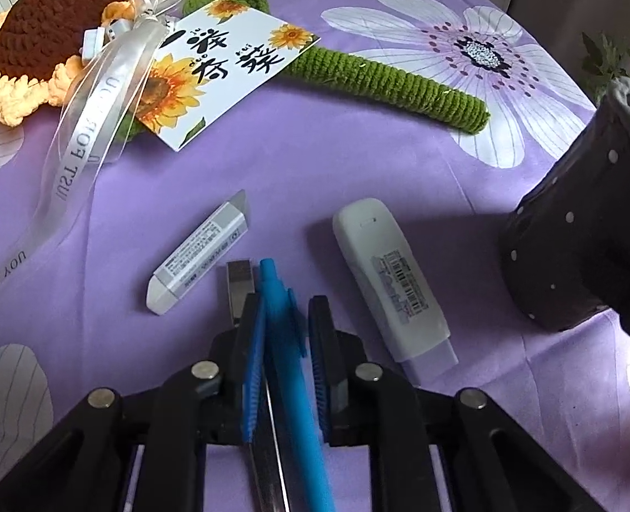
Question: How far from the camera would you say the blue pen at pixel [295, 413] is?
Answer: 11.2 centimetres.

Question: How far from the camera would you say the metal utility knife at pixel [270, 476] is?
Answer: 10.7 centimetres.

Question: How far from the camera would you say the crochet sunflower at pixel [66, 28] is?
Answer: 14.5 centimetres.

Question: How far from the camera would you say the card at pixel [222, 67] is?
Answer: 15.8 centimetres.

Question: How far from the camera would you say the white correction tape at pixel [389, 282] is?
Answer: 12.7 centimetres.

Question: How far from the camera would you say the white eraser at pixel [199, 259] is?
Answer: 13.0 centimetres.

